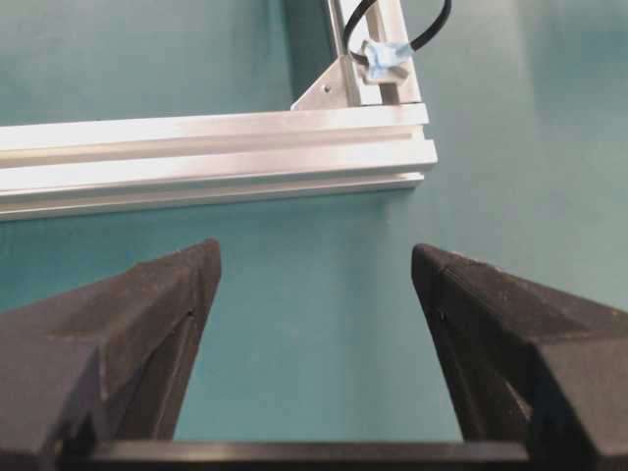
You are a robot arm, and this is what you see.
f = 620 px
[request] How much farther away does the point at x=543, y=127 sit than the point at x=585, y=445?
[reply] 23.8 centimetres.
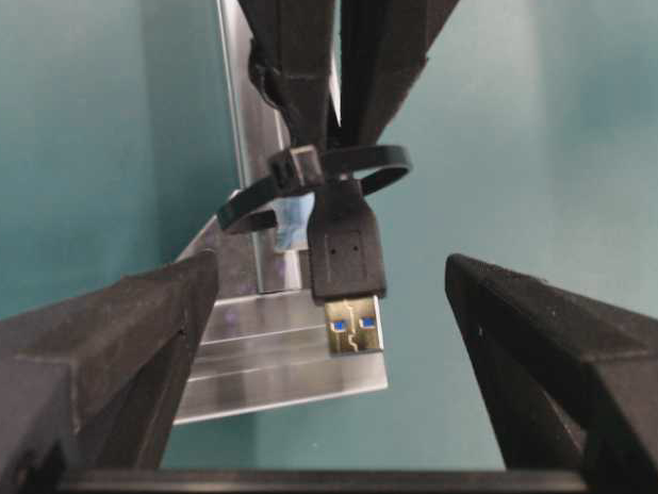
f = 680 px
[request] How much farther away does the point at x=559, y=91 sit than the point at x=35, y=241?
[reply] 4.1 centimetres.
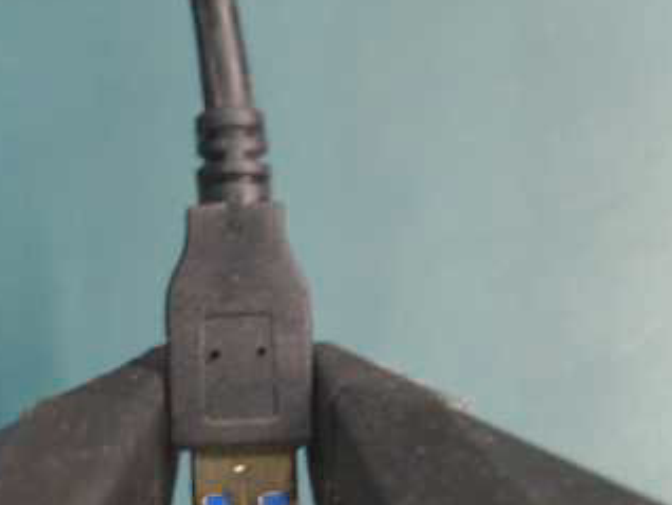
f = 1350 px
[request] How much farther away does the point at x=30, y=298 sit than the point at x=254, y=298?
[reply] 6.1 centimetres.
